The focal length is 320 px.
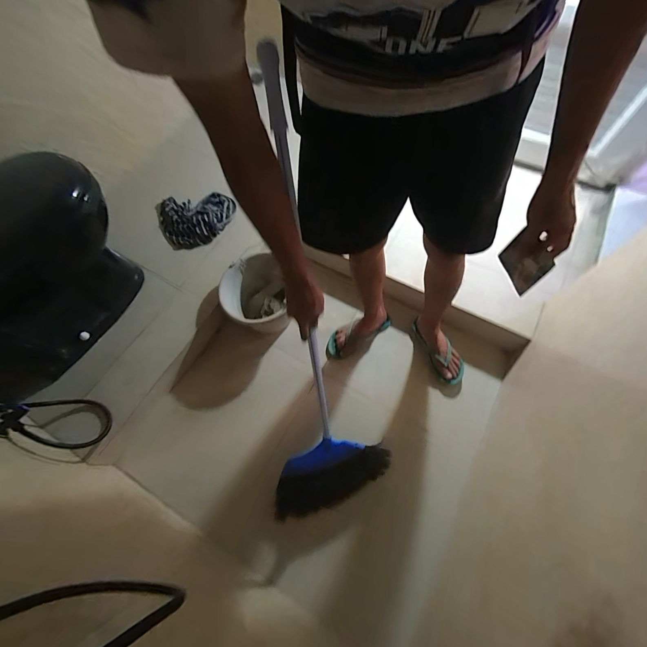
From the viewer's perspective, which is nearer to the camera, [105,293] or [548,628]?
[548,628]

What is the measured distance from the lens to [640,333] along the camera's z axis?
0.572 meters

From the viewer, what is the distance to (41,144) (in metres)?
1.057

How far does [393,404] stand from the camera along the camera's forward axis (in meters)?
1.067

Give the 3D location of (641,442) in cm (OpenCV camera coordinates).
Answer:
(46.6, 17.3, 47.0)

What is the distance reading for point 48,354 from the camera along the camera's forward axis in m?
1.017

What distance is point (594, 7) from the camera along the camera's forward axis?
0.339 metres

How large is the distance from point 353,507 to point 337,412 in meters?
0.298

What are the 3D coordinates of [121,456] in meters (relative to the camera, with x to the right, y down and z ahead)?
(-0.624, 0.411, 0.992)

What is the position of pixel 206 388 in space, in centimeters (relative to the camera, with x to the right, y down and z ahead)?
(-41.3, 22.8, 113.0)

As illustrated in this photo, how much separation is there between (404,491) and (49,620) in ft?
2.839

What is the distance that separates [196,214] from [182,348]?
538 mm

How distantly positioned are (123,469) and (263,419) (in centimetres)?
44.1

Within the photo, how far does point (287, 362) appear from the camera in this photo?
116.3cm

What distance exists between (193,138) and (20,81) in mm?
552

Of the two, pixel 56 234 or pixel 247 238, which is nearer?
pixel 56 234

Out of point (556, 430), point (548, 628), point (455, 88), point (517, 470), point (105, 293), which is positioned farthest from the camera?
point (105, 293)

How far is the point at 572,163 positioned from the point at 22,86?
147.5cm

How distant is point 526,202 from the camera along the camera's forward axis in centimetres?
113.4

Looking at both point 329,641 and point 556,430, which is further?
point 329,641

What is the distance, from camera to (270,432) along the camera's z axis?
1.070m

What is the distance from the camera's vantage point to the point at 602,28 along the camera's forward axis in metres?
0.343

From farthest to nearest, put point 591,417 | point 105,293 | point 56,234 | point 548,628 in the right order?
point 105,293, point 56,234, point 591,417, point 548,628
